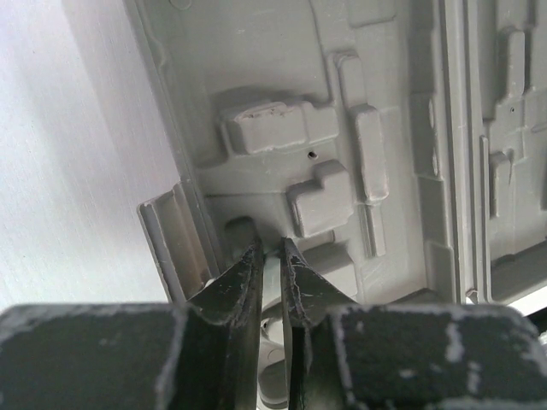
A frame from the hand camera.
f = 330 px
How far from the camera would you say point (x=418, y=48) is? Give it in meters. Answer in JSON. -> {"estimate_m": 0.15}
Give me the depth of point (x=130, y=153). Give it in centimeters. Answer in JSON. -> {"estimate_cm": 13}
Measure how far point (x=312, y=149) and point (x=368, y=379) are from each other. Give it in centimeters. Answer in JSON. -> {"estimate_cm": 12}
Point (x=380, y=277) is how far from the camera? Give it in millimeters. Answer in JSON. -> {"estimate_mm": 175}
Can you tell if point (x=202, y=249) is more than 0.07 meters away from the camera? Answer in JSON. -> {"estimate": true}
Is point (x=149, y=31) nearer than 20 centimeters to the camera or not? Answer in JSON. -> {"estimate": true}
